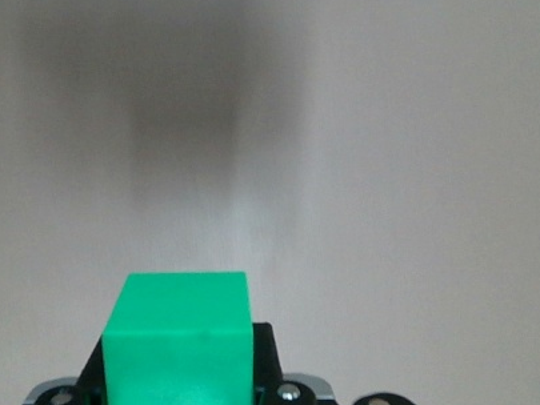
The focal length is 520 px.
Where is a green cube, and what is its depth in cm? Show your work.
Position in the image: (179, 337)
Edge pixels: (106, 367), (253, 365)
Span in the image = √((253 - 106)² + (367 - 365)²) = 147 px
Actual span ≈ 3.4 cm
Depth = focal length × actual span / span in the image = 520 × 3.4 / 147 = 12.0 cm
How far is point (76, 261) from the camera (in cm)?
27.1
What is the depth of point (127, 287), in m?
0.14
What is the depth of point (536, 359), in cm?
28.5
